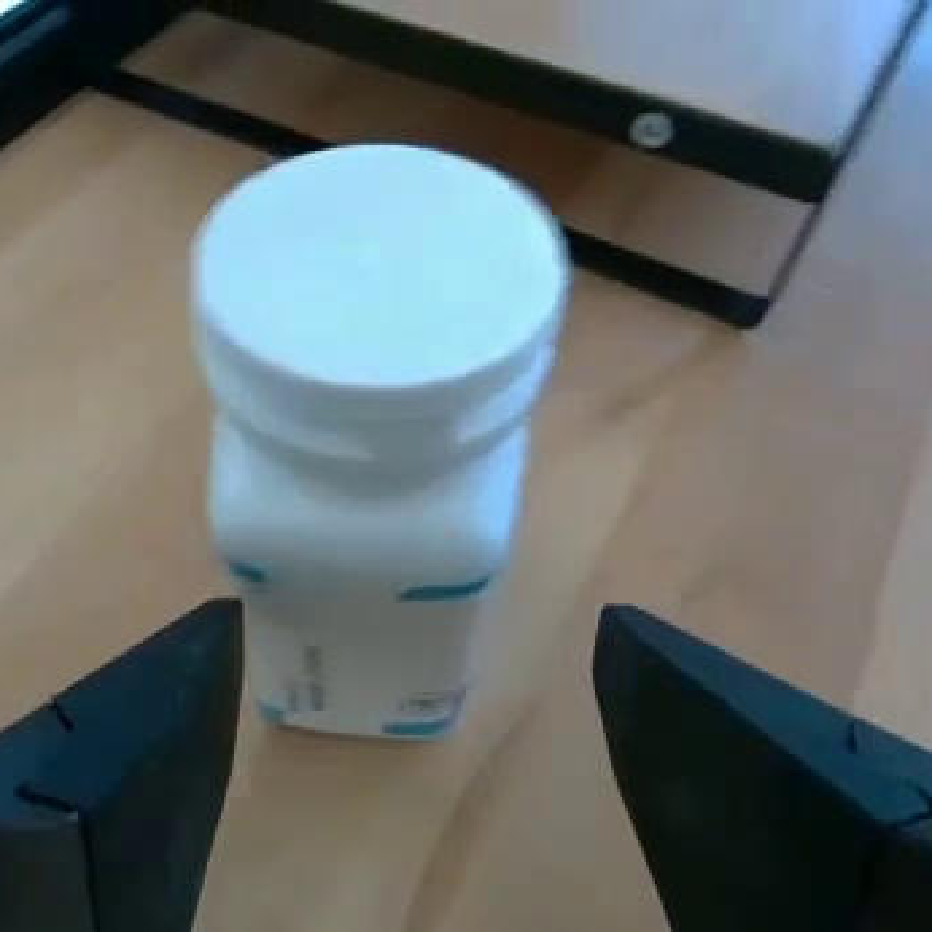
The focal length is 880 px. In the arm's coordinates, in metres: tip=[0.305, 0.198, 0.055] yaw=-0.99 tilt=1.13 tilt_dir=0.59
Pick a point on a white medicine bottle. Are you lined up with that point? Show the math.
White medicine bottle: at (378, 429)
Where the gripper would land if lowered vertically: (423, 643)
Offset right in the image ≈ -0.005 m
Offset up in the image ≈ 0.001 m
Image right, in the arm's axes = (cos(yaw), sin(yaw)) = (cos(-0.99), sin(-0.99)) = (0.549, -0.836)
Image up, in the arm's axes = (-sin(yaw), cos(yaw)) = (0.836, 0.549)
Move = offset right × image right + offset up × image up = -0.005 × (0.549, -0.836) + 0.001 × (0.836, 0.549) = (-0.002, 0.005) m
Target = tip + move = (0.305, 0.198) + (-0.002, 0.005) = (0.303, 0.203) m
Distance to move = √((-0.002)² + 0.005²) = 0.005 m
Lined up (within 0.02 m)? 0.005 < 0.02, so yes
